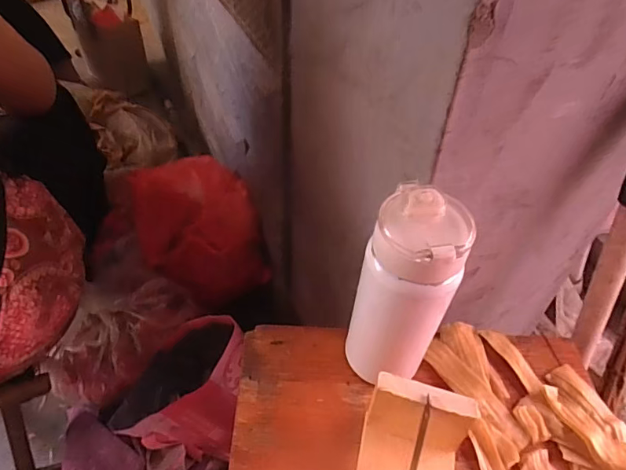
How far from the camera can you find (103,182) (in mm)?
884

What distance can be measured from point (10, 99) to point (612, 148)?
0.71 m

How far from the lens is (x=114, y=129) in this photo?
1.17 meters

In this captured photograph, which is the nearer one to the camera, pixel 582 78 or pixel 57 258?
pixel 582 78

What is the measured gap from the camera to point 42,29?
3.804 feet

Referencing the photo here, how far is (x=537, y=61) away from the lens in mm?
302

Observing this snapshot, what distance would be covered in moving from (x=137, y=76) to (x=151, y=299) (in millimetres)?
959

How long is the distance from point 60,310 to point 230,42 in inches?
17.95

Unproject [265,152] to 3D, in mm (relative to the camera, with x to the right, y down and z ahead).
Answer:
(-72, -124, 681)

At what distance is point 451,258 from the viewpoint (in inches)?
11.83

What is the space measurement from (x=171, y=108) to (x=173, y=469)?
3.703 feet

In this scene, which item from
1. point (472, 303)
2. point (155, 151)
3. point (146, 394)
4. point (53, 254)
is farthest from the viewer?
point (155, 151)

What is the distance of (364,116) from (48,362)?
66.5 centimetres

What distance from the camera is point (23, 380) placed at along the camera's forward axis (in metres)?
0.58

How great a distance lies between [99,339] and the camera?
0.77 meters

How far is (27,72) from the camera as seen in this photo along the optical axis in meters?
0.62

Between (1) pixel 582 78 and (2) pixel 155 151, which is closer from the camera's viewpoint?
(1) pixel 582 78

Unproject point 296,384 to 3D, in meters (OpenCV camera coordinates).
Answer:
(-0.016, 0.142, 0.429)

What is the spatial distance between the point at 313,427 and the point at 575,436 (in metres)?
0.23

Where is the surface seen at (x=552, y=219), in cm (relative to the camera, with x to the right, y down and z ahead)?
(23.8, -1.5, 46.1)

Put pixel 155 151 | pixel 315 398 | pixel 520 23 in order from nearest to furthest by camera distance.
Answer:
1. pixel 520 23
2. pixel 315 398
3. pixel 155 151

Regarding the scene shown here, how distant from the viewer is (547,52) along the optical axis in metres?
0.30

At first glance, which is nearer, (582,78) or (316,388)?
(582,78)
